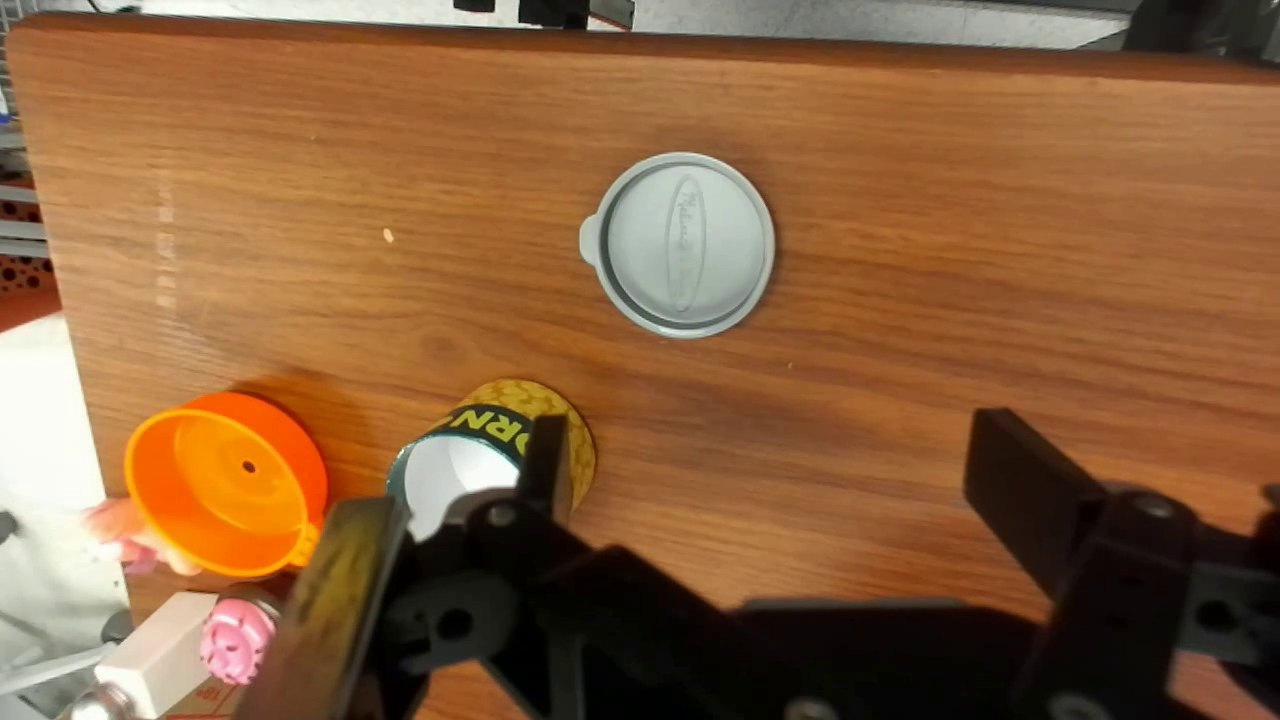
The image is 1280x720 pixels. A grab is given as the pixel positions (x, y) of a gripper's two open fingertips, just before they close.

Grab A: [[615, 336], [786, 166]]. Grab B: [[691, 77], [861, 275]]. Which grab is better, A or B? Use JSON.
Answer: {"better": "A", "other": "slips"}

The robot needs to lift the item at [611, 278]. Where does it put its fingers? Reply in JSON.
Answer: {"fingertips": [[608, 146], [752, 346]]}

